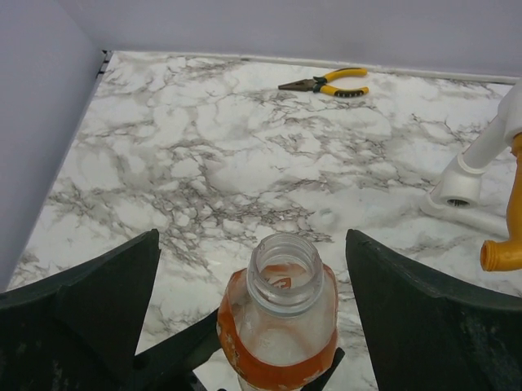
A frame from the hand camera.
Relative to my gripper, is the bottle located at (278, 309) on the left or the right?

right

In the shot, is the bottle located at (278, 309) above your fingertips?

no

